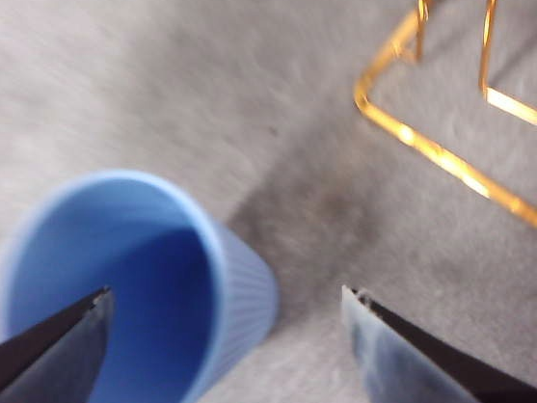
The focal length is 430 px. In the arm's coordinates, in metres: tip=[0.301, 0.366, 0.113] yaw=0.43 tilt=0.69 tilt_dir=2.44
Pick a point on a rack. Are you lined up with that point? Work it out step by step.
Rack: at (441, 155)
Spot straight below the gripper: (239, 319)
Error right in the picture ≈ 0.068 m
Error up in the picture ≈ 0.077 m
Picture right, in the arm's axes = (cos(yaw), sin(yaw)) = (cos(0.43), sin(0.43)) = (0.909, 0.417)
Picture up, in the arm's axes = (-sin(yaw), cos(yaw)) = (-0.417, 0.909)
Move = error right × picture right + error up × picture up = 0.068 × (0.909, 0.417) + 0.077 × (-0.417, 0.909) = (0.030, 0.098) m
New position = tip + move = (0.301, 0.366) + (0.030, 0.098) = (0.331, 0.464) m
Distance to move = √(0.030² + 0.098²) = 0.102 m
Lined up (within 0.02 m)? 0.102 ≥ 0.02, so no
